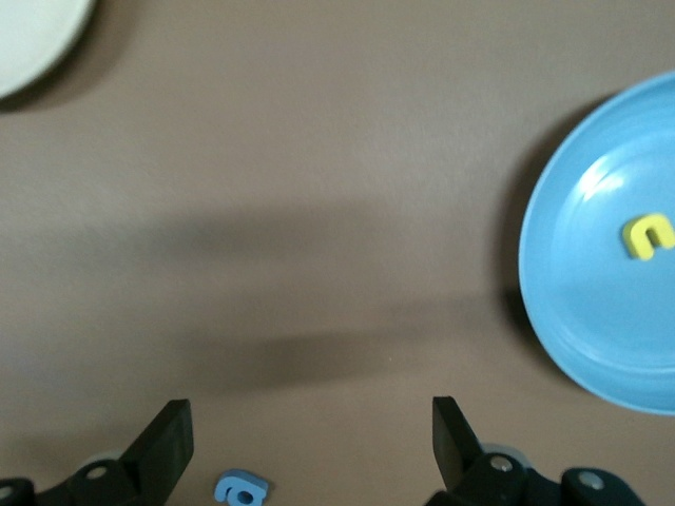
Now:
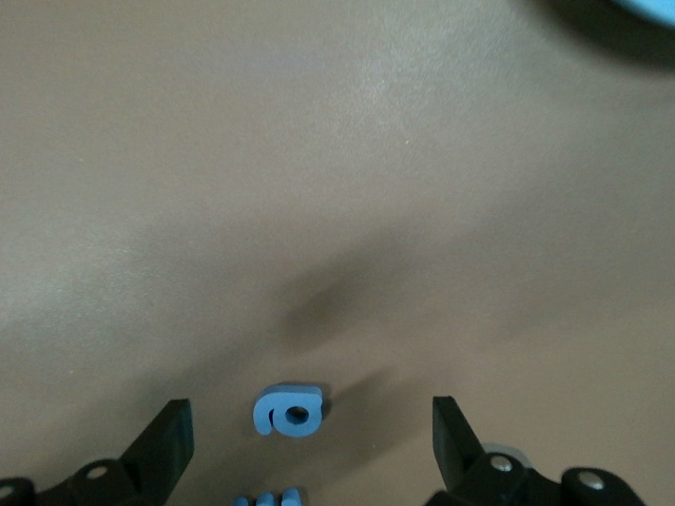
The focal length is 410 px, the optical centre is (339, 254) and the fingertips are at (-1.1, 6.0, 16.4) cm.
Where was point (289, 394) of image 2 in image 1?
[245, 482]
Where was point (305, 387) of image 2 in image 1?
[256, 479]
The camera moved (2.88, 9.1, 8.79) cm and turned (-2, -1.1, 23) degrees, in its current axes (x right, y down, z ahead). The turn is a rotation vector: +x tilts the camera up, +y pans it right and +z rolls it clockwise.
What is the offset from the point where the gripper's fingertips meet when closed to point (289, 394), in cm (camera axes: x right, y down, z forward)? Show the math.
In image 1: (245, 482)
Lens distortion: small
With the camera's turn undone = (245, 482) rotated by (2, 1.1, -23) degrees = (346, 480)
Shift in y = 480 − 394 = 86 px
Pixels from centre = 480 − 254 = 226 px
Depth = (focal length × move down − pixels from centre × move ahead) / shift = (410 × 9.1 − 226 × 8.79) / 86 = (3731 − 1986.54) / 86 = 1744.46 / 86 = 20.3 cm
Right of the camera = (x − centre x) × depth / focal length = (289 − 339) × 20.3 / 410 = -2.5 cm
Down from the camera = (y − centre y) × depth / focal length = (394 − 254) × 20.3 / 410 = 6.9 cm
Offset = (right, down, depth) − fingertips = (-2.5, 6.9, 20.3) − (-1.1, 6.0, 16.4) = (-1.4, 0.9, 3.9) cm
Between the fingers? no
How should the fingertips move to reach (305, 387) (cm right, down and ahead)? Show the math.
In image 1: (256, 479)
Lens distortion: small
With the camera's turn undone = (256, 479) rotated by (2, 1.1, -23) degrees = (355, 473)
Shift in y = 473 − 387 = 86 px
Pixels from centre = 473 − 254 = 219 px
Depth = (focal length × move down − pixels from centre × move ahead) / shift = (410 × 9.1 − 219 × 8.79) / 86 = (3731 − 1925.01) / 86 = 1805.99 / 86 = 21.0 cm
Right of the camera = (x − centre x) × depth / focal length = (305 − 339) × 21.0 / 410 = -1.7 cm
Down from the camera = (y − centre y) × depth / focal length = (387 − 254) × 21.0 / 410 = 6.8 cm
Offset = (right, down, depth) − fingertips = (-1.7, 6.8, 21.0) − (-1.1, 6.0, 16.4) = (-0.6, 0.8, 4.6) cm
Between the fingers? no
